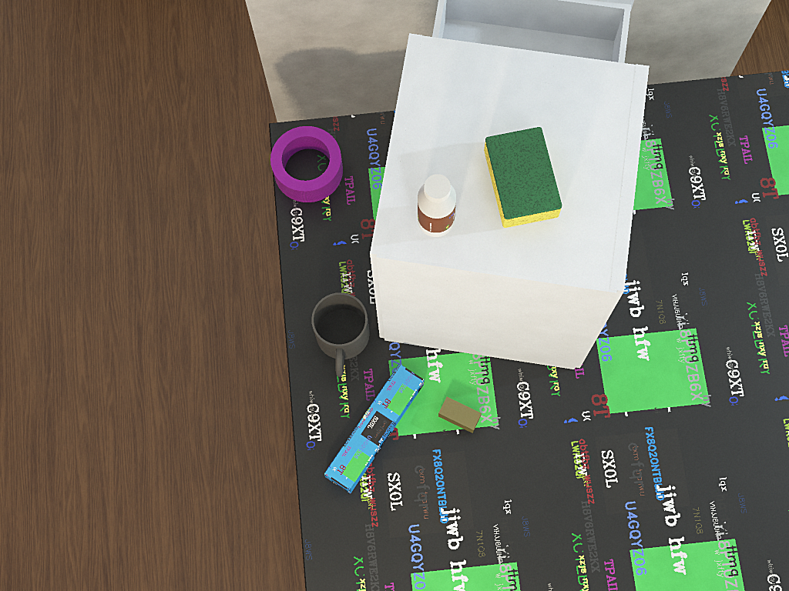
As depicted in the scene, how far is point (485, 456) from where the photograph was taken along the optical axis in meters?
1.74

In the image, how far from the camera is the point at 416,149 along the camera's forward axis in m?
1.46

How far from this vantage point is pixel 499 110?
1.47m

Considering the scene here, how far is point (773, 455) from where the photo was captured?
1733 millimetres

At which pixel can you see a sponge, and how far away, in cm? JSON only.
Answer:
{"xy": [522, 177], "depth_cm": 140.5}

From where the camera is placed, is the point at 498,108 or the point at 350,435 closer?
the point at 498,108

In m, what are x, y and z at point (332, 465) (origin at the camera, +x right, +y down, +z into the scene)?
(-0.090, 0.248, 1.704)

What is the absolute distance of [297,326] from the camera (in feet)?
5.92

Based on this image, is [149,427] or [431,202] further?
[149,427]

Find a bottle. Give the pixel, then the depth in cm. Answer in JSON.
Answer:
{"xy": [436, 206], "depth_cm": 134.1}

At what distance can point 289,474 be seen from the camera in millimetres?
2562

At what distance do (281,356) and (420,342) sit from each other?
36.12 inches

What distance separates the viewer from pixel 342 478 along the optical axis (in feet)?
5.57

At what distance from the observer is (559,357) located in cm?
172.3

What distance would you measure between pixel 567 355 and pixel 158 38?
161.6 cm

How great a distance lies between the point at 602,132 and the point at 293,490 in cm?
134.9

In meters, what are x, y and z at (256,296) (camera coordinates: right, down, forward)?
(-0.317, 0.003, 2.683)

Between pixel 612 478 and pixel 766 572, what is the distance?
0.25 m

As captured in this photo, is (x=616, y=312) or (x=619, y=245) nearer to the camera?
(x=619, y=245)
